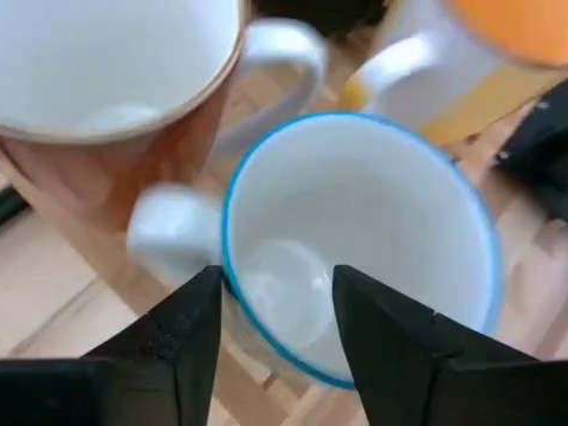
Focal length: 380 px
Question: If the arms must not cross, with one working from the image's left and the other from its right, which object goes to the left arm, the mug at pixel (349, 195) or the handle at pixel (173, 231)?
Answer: the handle

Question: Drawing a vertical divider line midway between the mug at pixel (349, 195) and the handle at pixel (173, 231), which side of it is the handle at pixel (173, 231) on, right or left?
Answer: left

